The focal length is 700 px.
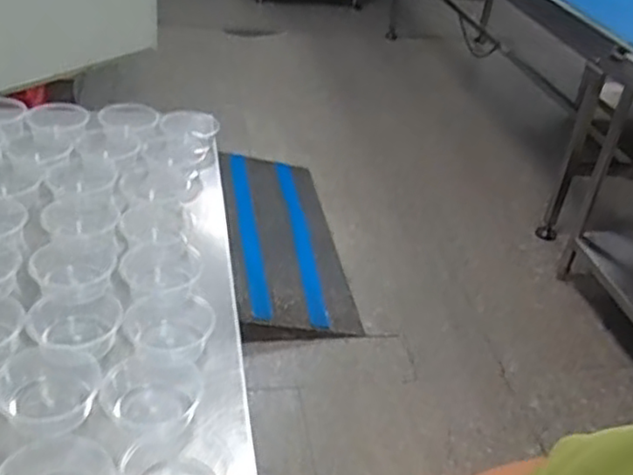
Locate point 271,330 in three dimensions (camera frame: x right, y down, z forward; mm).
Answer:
(-126, 258, 1933)

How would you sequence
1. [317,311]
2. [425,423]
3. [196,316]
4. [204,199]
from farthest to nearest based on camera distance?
1. [317,311]
2. [425,423]
3. [204,199]
4. [196,316]

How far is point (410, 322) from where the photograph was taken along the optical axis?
79.08 inches

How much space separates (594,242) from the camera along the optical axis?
219.2 centimetres

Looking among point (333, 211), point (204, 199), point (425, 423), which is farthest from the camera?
point (333, 211)

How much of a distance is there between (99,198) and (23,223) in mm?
123

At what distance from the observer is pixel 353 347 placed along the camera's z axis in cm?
194.7

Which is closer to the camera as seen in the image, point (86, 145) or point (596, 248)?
point (86, 145)

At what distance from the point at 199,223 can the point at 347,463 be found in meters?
0.892

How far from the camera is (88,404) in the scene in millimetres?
741

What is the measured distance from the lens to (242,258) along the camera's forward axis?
2098 mm

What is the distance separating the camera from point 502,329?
2.043m

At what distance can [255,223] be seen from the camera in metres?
2.262

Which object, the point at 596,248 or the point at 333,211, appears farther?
the point at 333,211

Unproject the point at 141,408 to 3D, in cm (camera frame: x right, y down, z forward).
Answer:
(-18.9, 18.5, 75.7)

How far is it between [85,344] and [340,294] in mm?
1333

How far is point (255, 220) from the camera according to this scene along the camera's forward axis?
2275 millimetres

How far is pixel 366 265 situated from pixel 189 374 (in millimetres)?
1367

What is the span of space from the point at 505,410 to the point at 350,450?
46.3 centimetres

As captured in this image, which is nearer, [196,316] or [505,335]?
[196,316]

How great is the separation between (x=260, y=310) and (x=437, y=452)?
0.610 meters

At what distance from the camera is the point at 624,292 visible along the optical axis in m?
1.982

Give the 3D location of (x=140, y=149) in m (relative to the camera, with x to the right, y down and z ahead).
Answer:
(-0.285, -0.142, 1.132)
